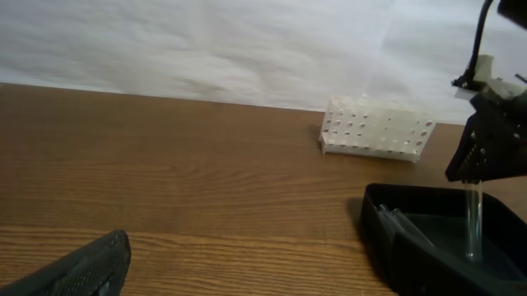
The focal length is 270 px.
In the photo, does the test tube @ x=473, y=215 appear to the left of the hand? No.
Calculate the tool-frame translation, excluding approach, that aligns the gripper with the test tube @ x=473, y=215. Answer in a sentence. The gripper should go 250 millimetres right and 136 millimetres down.
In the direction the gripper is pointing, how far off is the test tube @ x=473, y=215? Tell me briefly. 181 millimetres forward.
